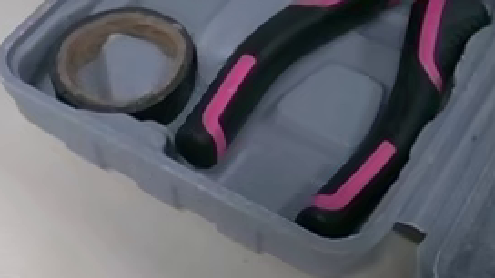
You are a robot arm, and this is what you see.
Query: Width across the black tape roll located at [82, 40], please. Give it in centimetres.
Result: 4.3 centimetres
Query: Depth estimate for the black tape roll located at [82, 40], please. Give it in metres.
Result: 0.220 metres
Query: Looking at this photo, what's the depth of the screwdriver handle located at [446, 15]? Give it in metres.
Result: 0.211 metres
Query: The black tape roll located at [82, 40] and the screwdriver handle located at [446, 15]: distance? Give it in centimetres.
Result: 11.0 centimetres
